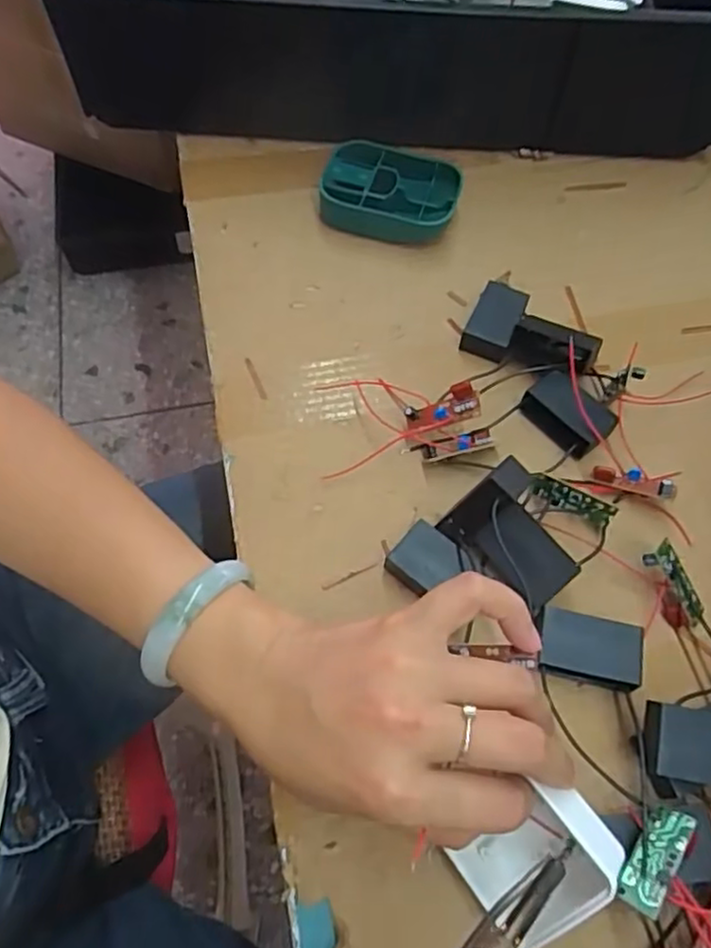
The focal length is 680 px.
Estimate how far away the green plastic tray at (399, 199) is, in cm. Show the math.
Edge pixels: (320, 176), (455, 211)
Actual size ~ 9.7 cm
Size in the image = sqrt((455 - 320)**2 + (211 - 176)**2) = 139 px
Distance from the camera = focal length * actual size / size in the image = 680 * 9.7 / 139 = 47.5 cm
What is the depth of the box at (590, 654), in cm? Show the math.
Edge pixels: (540, 637), (643, 662)
Actual size ~ 5.1 cm
Size in the image = sqrt((643 - 540)**2 + (662 - 637)**2) = 106 px
Distance from the camera = focal length * actual size / size in the image = 680 * 5.1 / 106 = 32.7 cm
